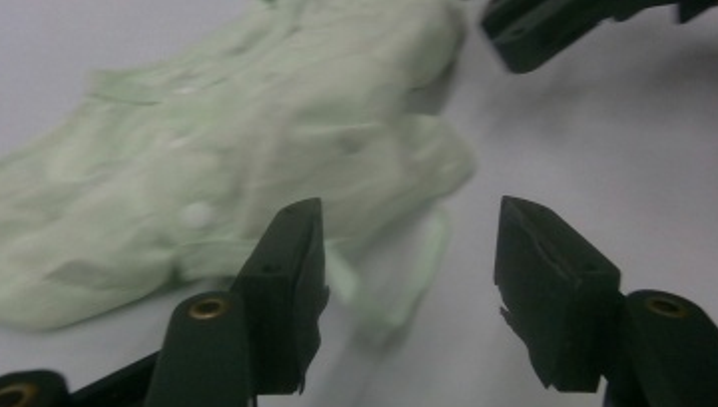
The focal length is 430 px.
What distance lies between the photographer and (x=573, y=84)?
21.3 cm

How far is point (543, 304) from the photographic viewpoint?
7.6 cm

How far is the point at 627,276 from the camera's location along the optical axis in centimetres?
15.0

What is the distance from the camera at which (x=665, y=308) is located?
0.066 m

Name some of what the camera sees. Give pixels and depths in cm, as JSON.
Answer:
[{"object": "shirt", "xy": [248, 134], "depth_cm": 15.7}]

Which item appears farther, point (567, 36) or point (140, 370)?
point (567, 36)

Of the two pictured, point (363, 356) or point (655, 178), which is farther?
point (655, 178)

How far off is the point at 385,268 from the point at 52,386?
10.4cm

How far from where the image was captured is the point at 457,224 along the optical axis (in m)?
0.160

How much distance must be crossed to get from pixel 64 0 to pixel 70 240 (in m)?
0.185

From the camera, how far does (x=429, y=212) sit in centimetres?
16.3

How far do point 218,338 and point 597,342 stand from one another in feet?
0.195

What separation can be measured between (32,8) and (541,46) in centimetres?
27.5

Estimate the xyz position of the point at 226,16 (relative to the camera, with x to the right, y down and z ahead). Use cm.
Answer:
(-7.5, -10.6, 24.8)

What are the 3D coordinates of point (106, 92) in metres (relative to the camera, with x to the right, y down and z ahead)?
(-0.120, -0.053, 0.207)

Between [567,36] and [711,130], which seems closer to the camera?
[567,36]

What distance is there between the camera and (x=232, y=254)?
0.136 m

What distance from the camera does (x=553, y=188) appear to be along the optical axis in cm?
17.2
